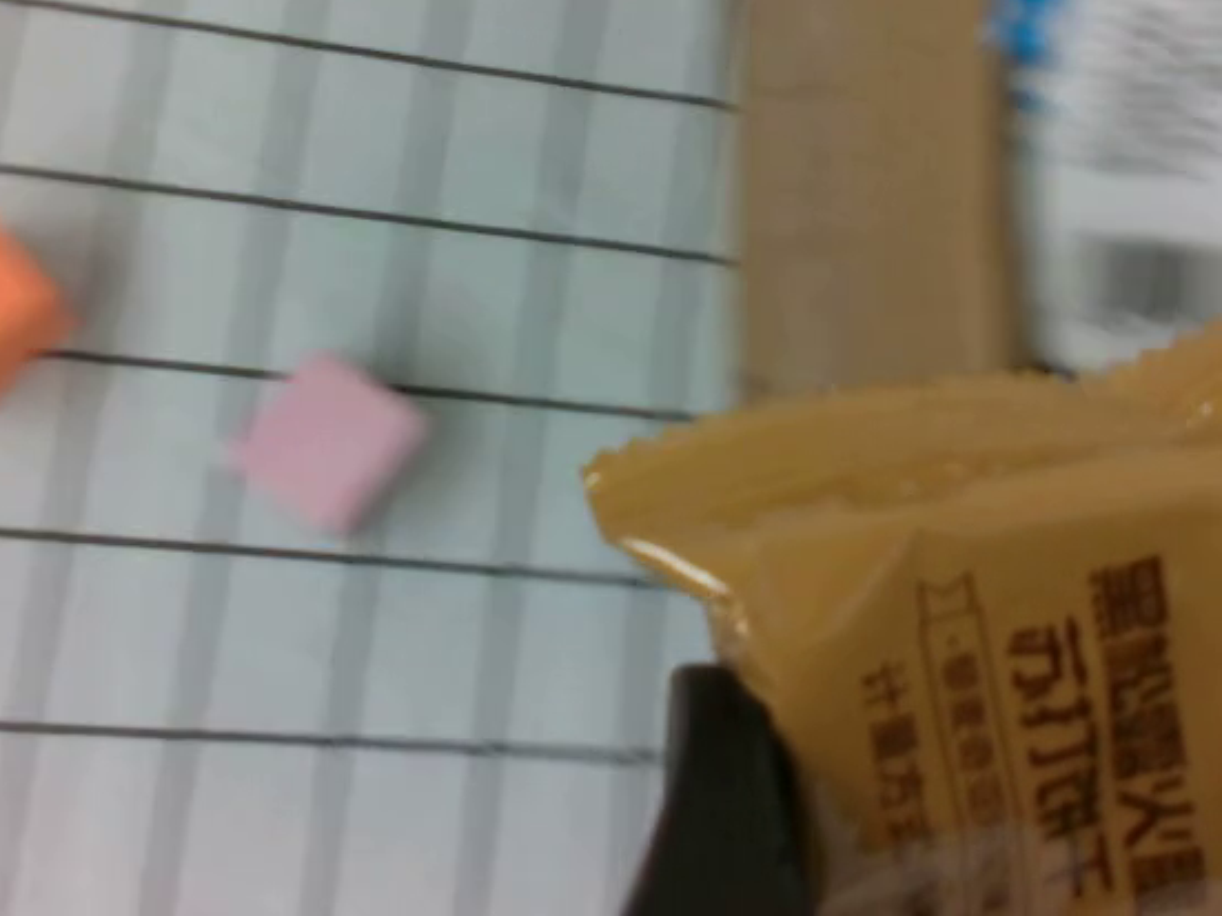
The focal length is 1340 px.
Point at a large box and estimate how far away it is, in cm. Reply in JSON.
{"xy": [879, 273], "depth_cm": 27.7}
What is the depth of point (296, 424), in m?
0.324
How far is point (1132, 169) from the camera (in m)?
0.246
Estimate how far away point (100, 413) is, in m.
0.351
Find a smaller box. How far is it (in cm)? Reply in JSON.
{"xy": [327, 444], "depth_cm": 32.4}
